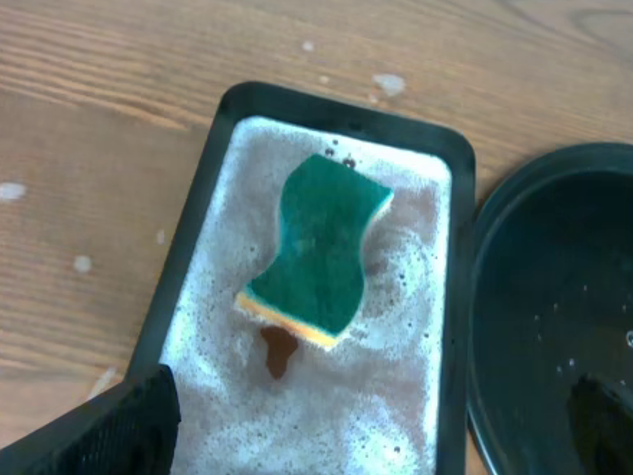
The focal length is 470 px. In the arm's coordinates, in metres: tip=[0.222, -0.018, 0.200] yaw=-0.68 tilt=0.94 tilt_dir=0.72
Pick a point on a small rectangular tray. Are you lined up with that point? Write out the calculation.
Small rectangular tray: at (274, 438)
Where the gripper would land if lowered straight down: (292, 437)
Gap right in the image ~ -0.011 m
Gap up in the image ~ -0.001 m
Image right, in the arm's axes = (cos(yaw), sin(yaw)) = (cos(-0.68), sin(-0.68)) = (0.778, -0.629)
Image up, in the arm's axes = (-sin(yaw), cos(yaw)) = (0.629, 0.778)
Move = gap right * image right + gap up * image up = -0.011 * (0.778, -0.629) + (-0.001) * (0.629, 0.778) = (-0.009, 0.006) m
Target = tip + move = (0.222, -0.018) + (-0.009, 0.006) = (0.213, -0.012) m
Distance to move = sqrt((-0.009)**2 + 0.006**2) = 0.011 m
Lined up (within 0.02 m)? 0.011 < 0.02, so yes
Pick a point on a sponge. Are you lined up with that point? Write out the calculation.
Sponge: at (302, 294)
Where the gripper would land if lowered straight down: (292, 437)
Gap right in the image ~ -0.002 m
Gap up in the image ~ 0.078 m
Image right, in the arm's axes = (cos(yaw), sin(yaw)) = (cos(-0.68), sin(-0.68)) = (0.778, -0.629)
Image up, in the arm's axes = (-sin(yaw), cos(yaw)) = (0.629, 0.778)
Move = gap right * image right + gap up * image up = -0.002 * (0.778, -0.629) + 0.078 * (0.629, 0.778) = (0.048, 0.062) m
Target = tip + move = (0.222, -0.018) + (0.048, 0.062) = (0.270, 0.044) m
Distance to move = sqrt(0.048**2 + 0.062**2) = 0.078 m
Lined up (within 0.02 m)? 0.078 >= 0.02, so no
